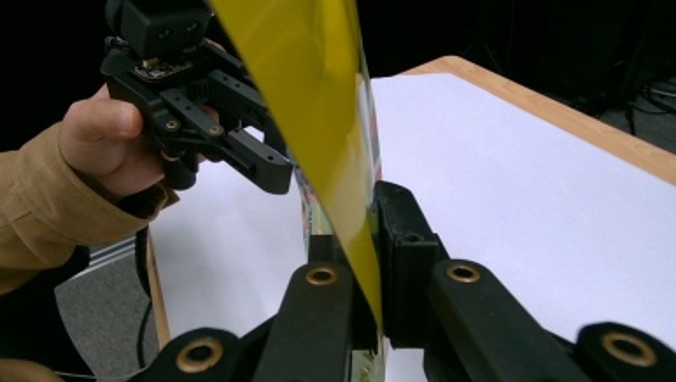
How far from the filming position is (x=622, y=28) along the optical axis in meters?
1.31

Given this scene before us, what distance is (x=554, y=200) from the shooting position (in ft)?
1.31

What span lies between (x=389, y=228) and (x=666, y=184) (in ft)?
1.48

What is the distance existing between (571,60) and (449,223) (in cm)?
145.9

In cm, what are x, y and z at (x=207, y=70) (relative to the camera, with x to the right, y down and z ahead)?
(-8.5, -7.8, 24.6)

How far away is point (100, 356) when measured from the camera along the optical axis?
1092 mm

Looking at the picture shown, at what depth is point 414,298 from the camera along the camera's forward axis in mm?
80

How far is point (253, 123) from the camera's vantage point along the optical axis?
244 mm

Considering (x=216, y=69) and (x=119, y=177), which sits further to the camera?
(x=119, y=177)

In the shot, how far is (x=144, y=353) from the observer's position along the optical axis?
1.08m

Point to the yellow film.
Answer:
[316, 90]

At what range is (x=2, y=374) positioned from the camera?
1.081 feet

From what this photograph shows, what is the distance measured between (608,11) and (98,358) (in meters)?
1.98

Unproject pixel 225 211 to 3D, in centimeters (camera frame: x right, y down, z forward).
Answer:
(-13.4, 2.4, 45.3)

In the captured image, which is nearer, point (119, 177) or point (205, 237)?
point (119, 177)

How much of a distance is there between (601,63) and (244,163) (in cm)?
165.9

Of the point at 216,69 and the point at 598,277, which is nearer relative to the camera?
the point at 216,69

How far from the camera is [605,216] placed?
1.231 feet
